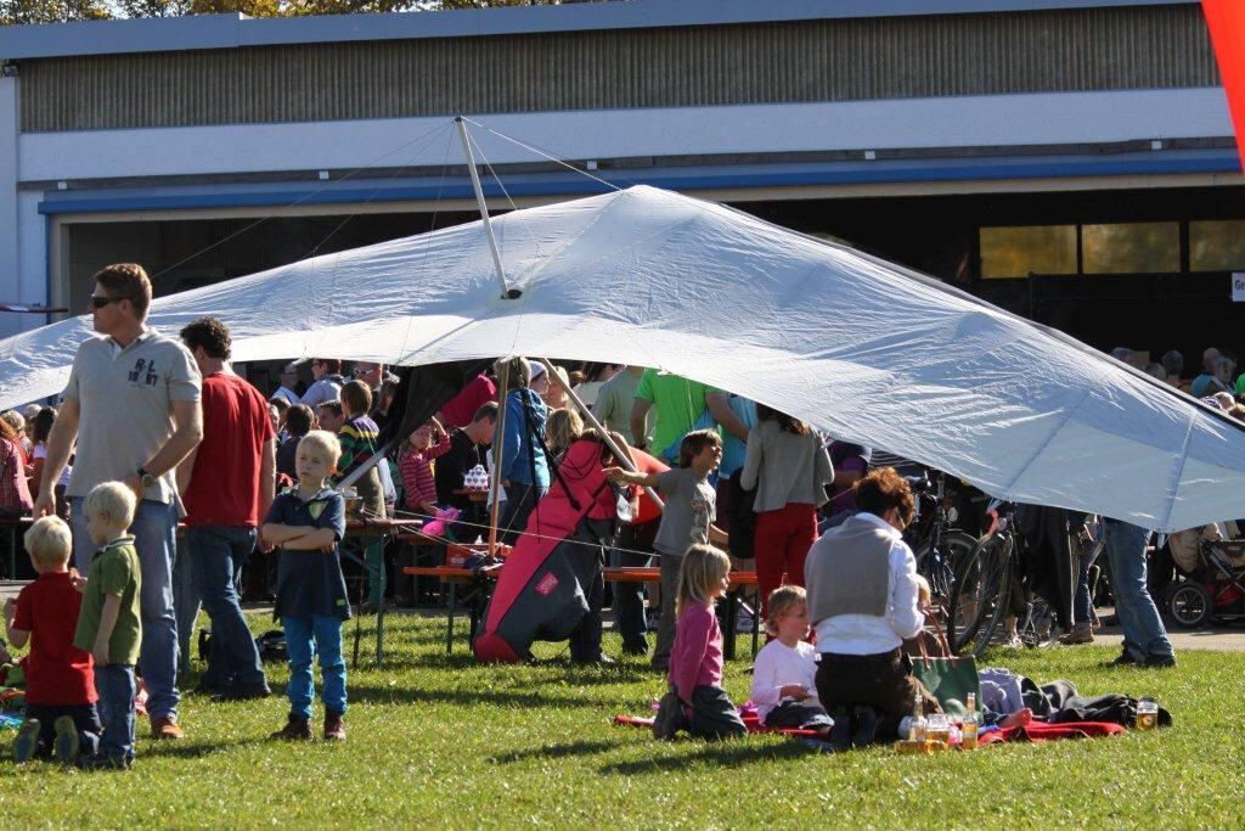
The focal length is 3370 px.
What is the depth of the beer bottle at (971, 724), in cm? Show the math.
Edge pixels: (970, 693), (969, 748)
Real size ≈ 24.7 cm
Size in pixels = sqrt((970 - 969)^2 + (748 - 693)^2) = 55 px
Distance from the camera = focal length * real size / size in pixels = 3370 * 24.7 / 55 = 1513.4 cm
